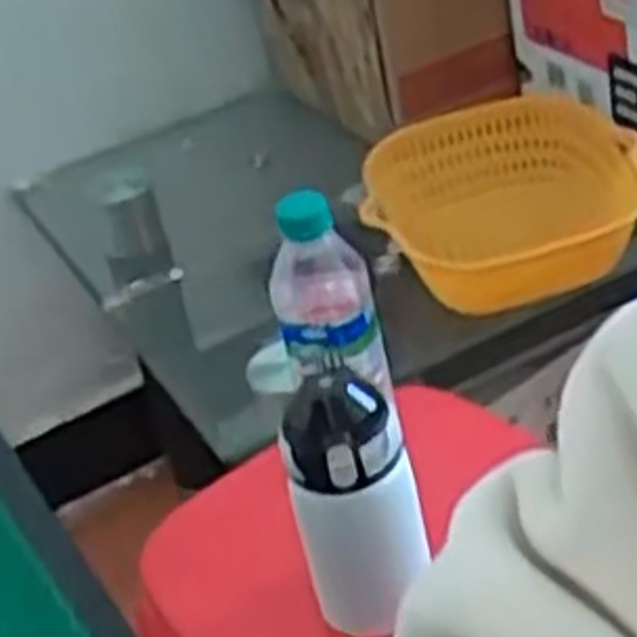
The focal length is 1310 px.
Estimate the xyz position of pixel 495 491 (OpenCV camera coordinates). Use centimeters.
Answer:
(4.0, 3.9, 29.0)

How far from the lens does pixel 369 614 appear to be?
2.537ft

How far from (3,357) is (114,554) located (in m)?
0.307

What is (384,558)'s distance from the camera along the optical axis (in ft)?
2.503

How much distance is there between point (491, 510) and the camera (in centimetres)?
28.5

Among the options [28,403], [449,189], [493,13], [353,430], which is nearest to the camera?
[353,430]

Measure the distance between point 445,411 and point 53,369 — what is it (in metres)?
0.718

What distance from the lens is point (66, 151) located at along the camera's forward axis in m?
1.703

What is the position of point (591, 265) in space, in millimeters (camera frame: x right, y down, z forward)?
(225, -44, 1062)

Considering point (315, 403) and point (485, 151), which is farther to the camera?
point (485, 151)

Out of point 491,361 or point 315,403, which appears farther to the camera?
point 491,361

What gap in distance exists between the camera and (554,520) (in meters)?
0.262

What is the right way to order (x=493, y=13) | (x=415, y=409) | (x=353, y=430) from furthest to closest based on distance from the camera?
1. (x=493, y=13)
2. (x=415, y=409)
3. (x=353, y=430)

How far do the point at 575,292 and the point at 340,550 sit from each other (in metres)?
0.438

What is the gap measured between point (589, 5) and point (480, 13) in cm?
16.4

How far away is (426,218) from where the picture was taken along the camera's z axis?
1142mm

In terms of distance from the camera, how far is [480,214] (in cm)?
117.1

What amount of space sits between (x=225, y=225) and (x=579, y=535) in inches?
49.56

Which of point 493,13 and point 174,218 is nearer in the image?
point 493,13

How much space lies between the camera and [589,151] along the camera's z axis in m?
1.187

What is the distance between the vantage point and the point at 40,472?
162.4 cm

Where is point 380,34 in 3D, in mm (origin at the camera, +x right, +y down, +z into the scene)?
(60, -273, 1260)

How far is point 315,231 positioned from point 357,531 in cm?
18.8
